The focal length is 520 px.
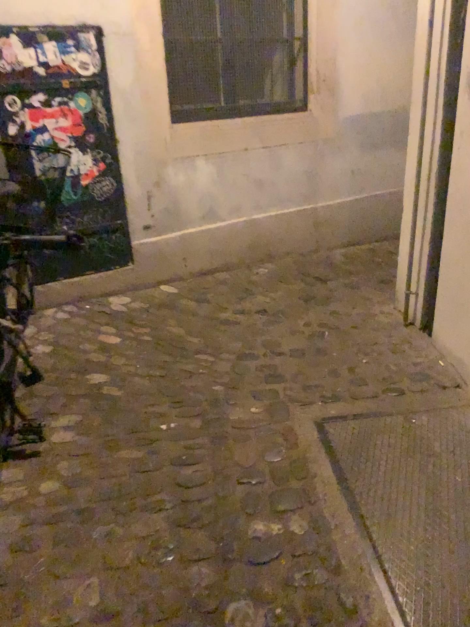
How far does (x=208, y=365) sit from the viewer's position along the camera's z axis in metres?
2.39

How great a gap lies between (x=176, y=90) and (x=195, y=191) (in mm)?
588

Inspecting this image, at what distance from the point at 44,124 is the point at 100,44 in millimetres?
515

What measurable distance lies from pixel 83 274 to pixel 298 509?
1.92 m

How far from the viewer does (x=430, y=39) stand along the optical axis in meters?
2.09

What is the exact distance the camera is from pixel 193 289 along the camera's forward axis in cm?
318

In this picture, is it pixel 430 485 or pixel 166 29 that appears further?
pixel 166 29

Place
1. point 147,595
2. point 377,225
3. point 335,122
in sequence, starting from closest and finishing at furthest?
1. point 147,595
2. point 335,122
3. point 377,225

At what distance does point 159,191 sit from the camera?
3078 mm

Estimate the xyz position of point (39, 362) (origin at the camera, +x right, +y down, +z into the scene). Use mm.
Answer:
(-903, 259, 2391)

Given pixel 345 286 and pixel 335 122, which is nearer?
pixel 345 286

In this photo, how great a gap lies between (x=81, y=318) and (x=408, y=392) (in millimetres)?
1724

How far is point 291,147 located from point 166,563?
2.80 metres

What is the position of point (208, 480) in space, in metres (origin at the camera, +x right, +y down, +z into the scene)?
(-0.09, 0.58, 1.74)

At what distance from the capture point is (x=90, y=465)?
5.93ft

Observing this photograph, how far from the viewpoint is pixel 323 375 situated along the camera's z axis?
2250mm

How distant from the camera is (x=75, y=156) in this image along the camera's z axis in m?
2.75

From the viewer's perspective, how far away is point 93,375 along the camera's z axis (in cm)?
232

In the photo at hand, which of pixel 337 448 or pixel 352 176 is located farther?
pixel 352 176

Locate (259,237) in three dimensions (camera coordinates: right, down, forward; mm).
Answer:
(176, -477, 3566)

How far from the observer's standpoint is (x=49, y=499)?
1.66 meters

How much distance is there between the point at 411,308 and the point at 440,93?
0.97 meters

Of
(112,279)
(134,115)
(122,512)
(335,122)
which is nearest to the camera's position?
(122,512)
